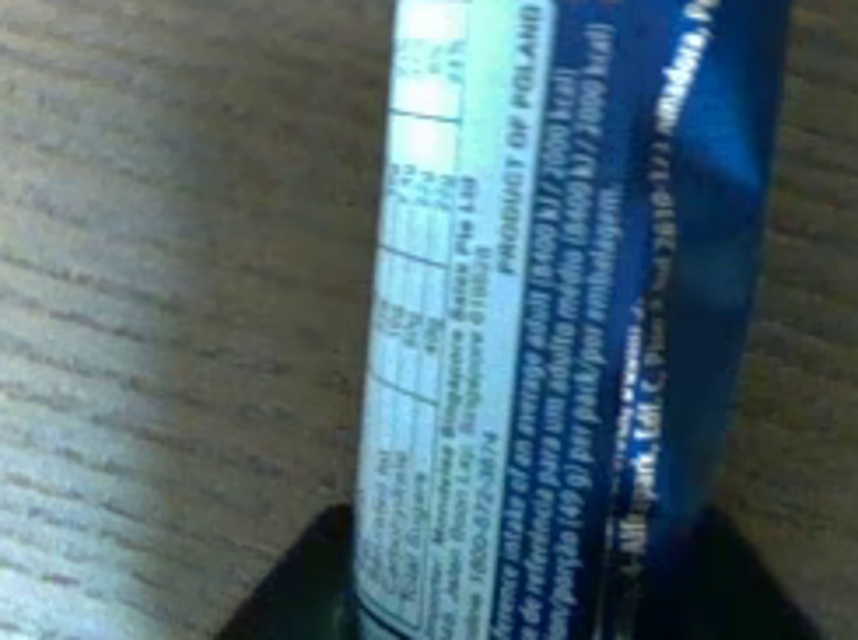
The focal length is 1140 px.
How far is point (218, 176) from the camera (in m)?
0.10
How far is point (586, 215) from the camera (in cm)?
6.8
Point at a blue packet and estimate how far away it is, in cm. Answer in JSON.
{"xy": [590, 26], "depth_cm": 6.8}
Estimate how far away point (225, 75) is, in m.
0.10
